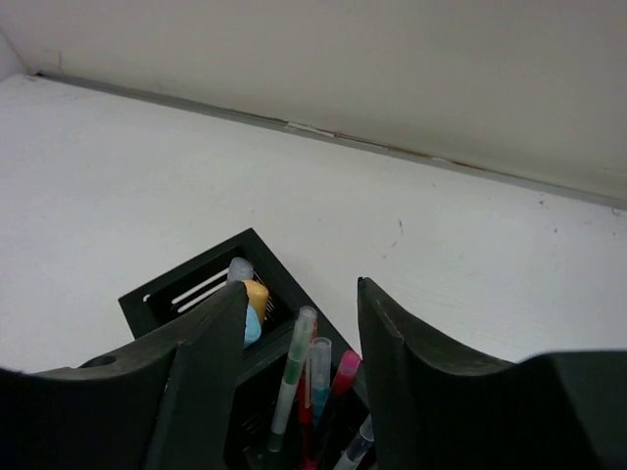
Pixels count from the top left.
(1) how far do I still have to push forward to be even with the green pen
Solution: ~1.9 centimeters
(2) Distance of the organizer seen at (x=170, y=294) from the gripper fingertips?
Solution: ~16.0 centimeters
